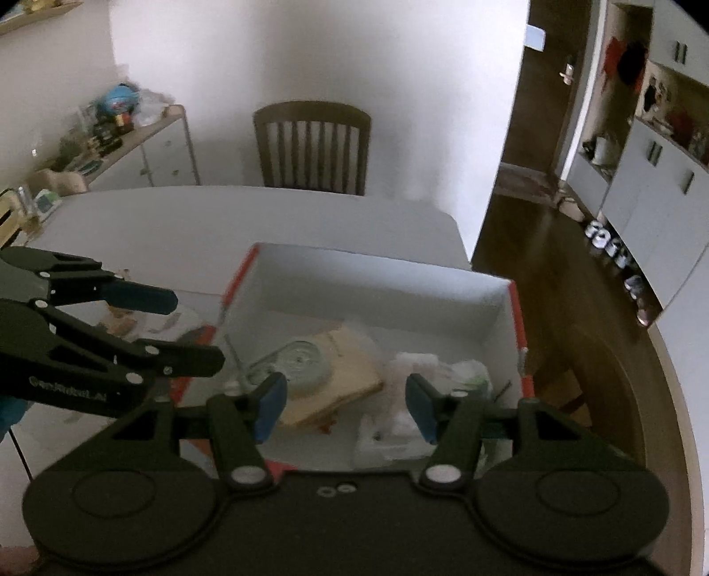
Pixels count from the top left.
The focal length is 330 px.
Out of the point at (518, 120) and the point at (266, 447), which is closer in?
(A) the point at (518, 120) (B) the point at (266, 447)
B
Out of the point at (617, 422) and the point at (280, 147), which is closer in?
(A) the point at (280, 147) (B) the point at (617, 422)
B
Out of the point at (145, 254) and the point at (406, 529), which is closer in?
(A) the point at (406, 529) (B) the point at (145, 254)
A
